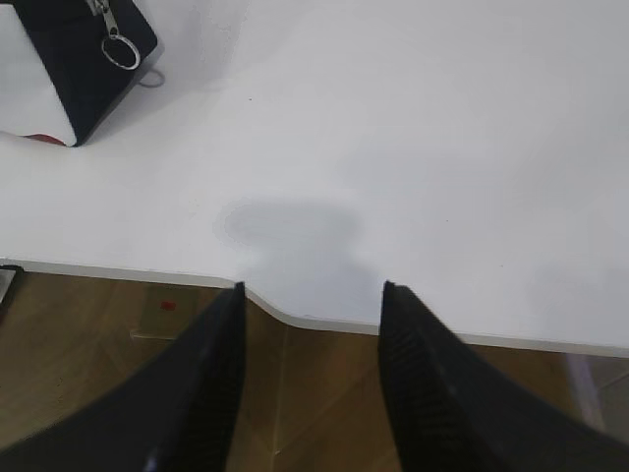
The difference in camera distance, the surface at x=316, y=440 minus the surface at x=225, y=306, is 34.4 in.
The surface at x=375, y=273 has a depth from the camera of 13.4 in.
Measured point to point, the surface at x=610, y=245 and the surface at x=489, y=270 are 3.9 in apart.
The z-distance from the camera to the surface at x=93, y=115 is 15.0 in.
